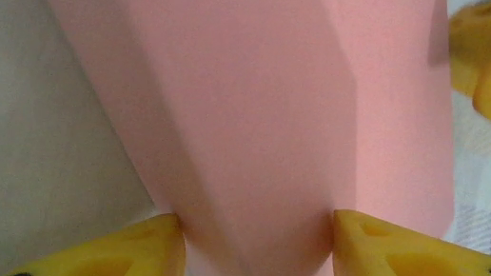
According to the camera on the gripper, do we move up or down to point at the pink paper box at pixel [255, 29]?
up
